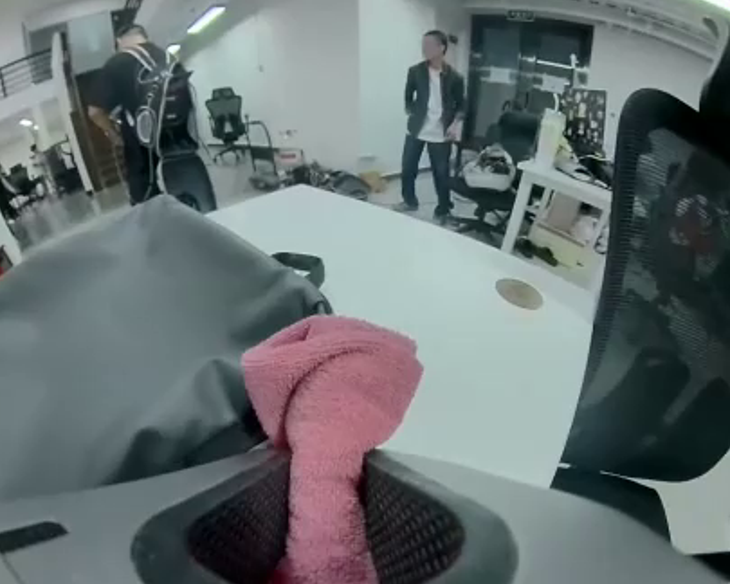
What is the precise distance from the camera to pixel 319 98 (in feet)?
9.323

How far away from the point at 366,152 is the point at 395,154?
56.1cm

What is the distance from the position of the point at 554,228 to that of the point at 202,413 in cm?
254.8

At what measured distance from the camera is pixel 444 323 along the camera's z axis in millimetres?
261

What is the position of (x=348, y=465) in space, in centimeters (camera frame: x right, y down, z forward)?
(-0.4, 5.5, 7.6)

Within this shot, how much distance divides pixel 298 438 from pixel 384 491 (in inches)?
1.29

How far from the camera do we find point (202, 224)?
17.7cm

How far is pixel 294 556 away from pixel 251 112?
15.905 feet

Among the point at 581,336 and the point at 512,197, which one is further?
the point at 512,197

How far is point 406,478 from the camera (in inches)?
2.73

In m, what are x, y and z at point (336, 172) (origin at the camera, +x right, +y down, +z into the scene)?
(-0.318, -1.428, 3.114)

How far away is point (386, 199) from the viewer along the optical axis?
2977mm

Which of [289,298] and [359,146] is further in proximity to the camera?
[359,146]

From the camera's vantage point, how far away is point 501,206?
183.1 centimetres

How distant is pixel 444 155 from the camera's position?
2.035 meters

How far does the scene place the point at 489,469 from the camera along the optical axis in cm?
15.1

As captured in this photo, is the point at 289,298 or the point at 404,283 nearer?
the point at 289,298

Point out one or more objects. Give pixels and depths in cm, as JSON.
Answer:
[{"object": "pink cloth", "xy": [328, 374], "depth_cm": 8.7}]
